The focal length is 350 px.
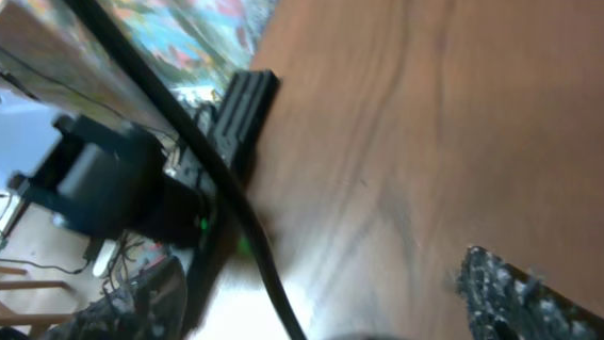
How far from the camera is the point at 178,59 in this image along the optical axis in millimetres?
1233

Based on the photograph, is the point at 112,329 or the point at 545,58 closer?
the point at 112,329

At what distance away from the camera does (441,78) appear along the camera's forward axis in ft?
1.149

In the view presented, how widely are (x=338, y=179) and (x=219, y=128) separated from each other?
168 millimetres

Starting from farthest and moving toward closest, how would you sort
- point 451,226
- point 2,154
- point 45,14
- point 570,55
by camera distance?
point 45,14, point 570,55, point 451,226, point 2,154

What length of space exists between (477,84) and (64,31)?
1.497m

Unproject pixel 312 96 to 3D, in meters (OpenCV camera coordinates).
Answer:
(0.013, -0.088, 0.412)

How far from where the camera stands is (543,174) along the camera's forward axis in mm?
270

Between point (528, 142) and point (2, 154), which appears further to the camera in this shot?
point (528, 142)

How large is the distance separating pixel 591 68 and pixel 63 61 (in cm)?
159.4

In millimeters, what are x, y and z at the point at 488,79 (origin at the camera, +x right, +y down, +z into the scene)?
(182, -88, 328)

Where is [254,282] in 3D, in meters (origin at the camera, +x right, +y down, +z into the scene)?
(-0.045, 0.107, 0.331)

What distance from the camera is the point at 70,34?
131.3 cm

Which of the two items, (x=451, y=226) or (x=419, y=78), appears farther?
(x=419, y=78)

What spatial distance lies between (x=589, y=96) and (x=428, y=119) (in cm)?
13.2

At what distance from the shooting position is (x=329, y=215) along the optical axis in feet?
1.089

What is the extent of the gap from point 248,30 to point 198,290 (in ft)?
2.537

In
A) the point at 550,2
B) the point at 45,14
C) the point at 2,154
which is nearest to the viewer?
the point at 2,154

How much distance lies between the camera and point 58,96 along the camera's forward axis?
1.331 m

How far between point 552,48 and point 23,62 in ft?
5.007

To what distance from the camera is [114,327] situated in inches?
2.60

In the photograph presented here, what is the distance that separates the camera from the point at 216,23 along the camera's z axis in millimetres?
966

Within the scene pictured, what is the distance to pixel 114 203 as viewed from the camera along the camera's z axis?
0.263m
